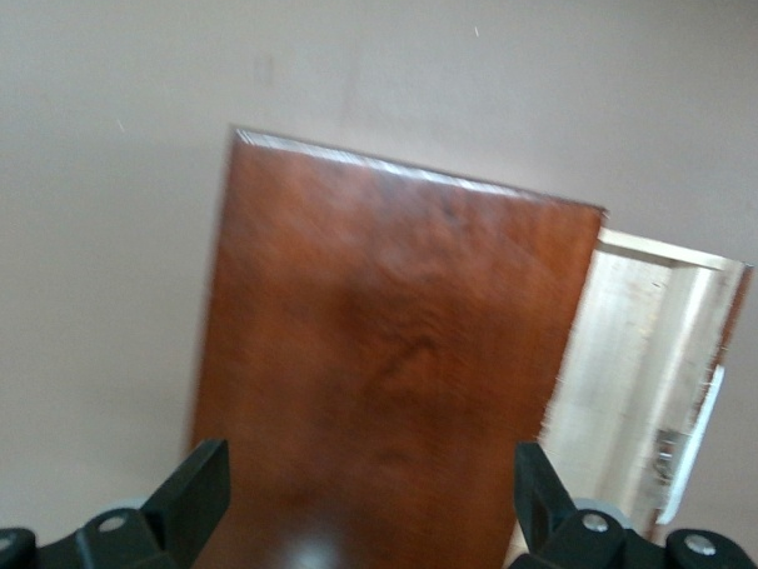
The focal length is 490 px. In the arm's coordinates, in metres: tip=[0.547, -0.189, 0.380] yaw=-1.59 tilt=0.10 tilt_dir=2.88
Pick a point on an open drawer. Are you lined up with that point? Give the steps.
Open drawer: at (638, 369)
Spot straight below the gripper: (395, 316)
Error right in the image ≈ 0.213 m
Error up in the image ≈ -0.077 m
Image right, in the arm's axes = (cos(yaw), sin(yaw)) = (cos(-1.59), sin(-1.59)) = (-0.019, -1.000)
Image up, in the arm's axes = (-sin(yaw), cos(yaw)) = (1.000, -0.019)
Move = error right × image right + error up × image up = 0.213 × (-0.019, -1.000) + (-0.077) × (1.000, -0.019) = (-0.081, -0.212) m
Target = tip + move = (0.547, -0.189) + (-0.081, -0.212) = (0.466, -0.401) m
Length of the move = √((-0.081)² + (-0.212)²) = 0.227 m
Lined up (within 0.02 m)? 0.227 ≥ 0.02, so no
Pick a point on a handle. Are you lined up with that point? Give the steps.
Handle: at (691, 450)
Spot straight below the gripper: (395, 316)
Error right in the image ≈ 0.233 m
Error up in the image ≈ -0.124 m
Image right, in the arm's axes = (cos(yaw), sin(yaw)) = (cos(-1.59), sin(-1.59)) = (-0.019, -1.000)
Image up, in the arm's axes = (-sin(yaw), cos(yaw)) = (1.000, -0.019)
Move = error right × image right + error up × image up = 0.233 × (-0.019, -1.000) + (-0.124) × (1.000, -0.019) = (-0.128, -0.231) m
Target = tip + move = (0.547, -0.189) + (-0.128, -0.231) = (0.419, -0.420) m
Length of the move = √((-0.128)² + (-0.231)²) = 0.264 m
Lined up (within 0.02 m)? 0.264 ≥ 0.02, so no
